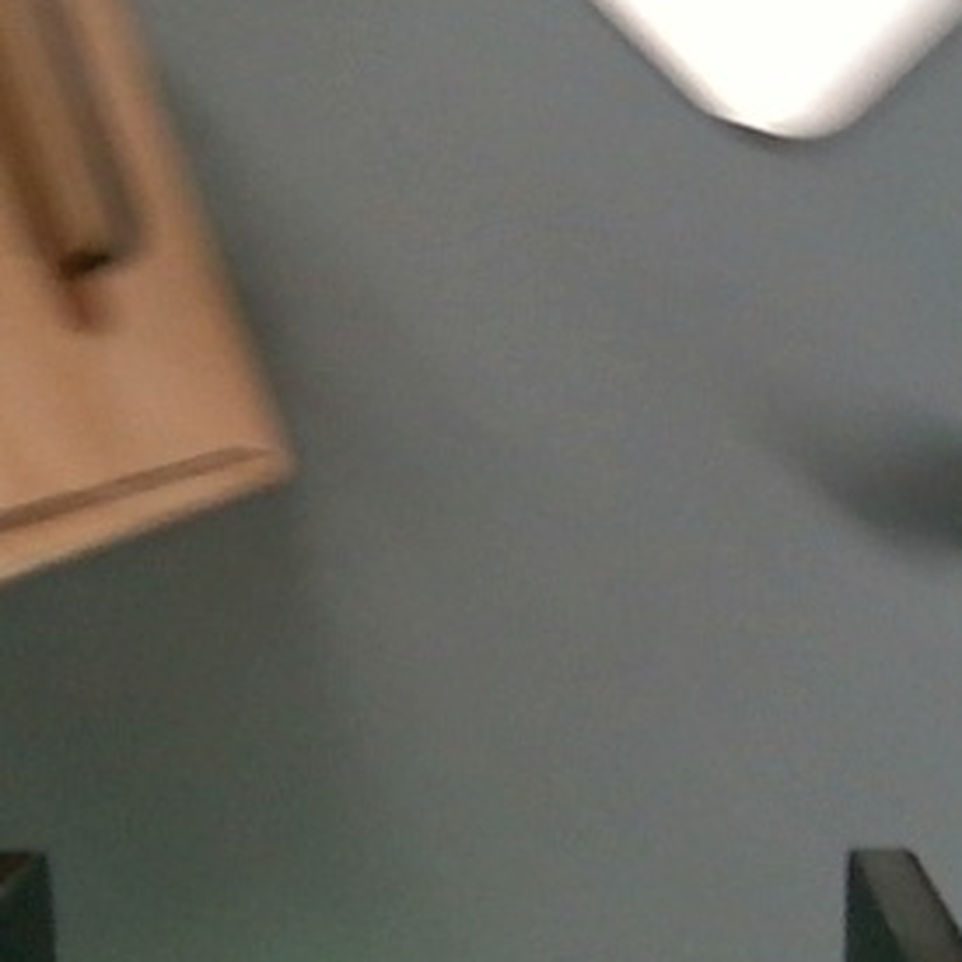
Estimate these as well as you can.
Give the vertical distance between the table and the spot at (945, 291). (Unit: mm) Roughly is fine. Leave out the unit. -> 0
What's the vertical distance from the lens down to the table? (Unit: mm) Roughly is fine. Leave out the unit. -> 602
